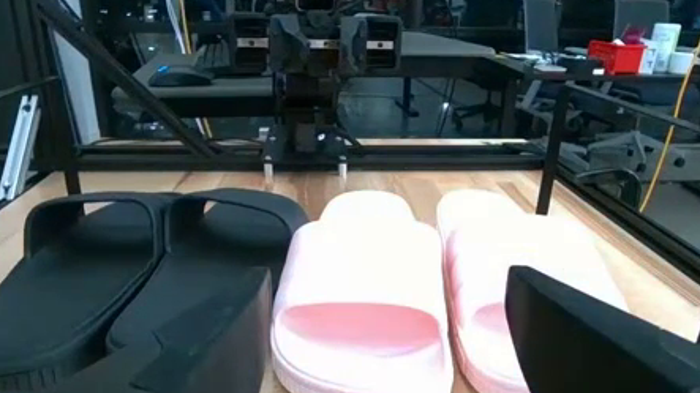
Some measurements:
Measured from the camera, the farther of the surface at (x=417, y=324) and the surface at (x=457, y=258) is the surface at (x=457, y=258).
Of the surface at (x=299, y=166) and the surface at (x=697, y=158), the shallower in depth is the surface at (x=299, y=166).
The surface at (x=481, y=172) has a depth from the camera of 30.3 inches.
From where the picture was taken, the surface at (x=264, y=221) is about 15.4 inches away.
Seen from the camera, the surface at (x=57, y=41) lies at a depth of 27.3 inches.
